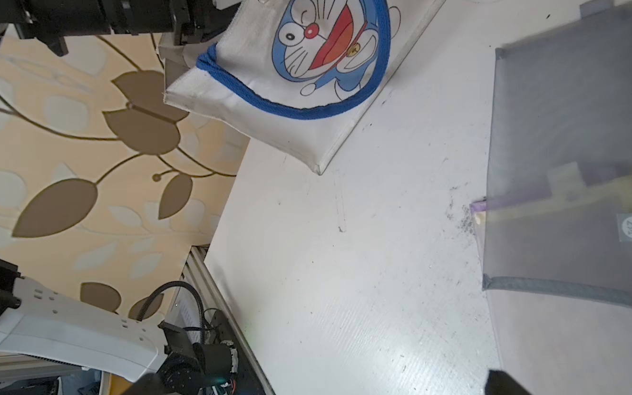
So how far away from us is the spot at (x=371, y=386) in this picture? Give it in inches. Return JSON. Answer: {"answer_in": 14.3}
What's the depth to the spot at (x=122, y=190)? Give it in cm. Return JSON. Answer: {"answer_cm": 67.0}
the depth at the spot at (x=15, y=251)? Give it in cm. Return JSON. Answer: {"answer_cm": 60.6}
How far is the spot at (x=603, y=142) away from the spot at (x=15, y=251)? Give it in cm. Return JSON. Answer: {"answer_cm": 88.6}
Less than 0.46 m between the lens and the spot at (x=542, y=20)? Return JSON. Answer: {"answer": true}
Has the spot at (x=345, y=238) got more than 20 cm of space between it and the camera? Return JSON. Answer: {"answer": true}
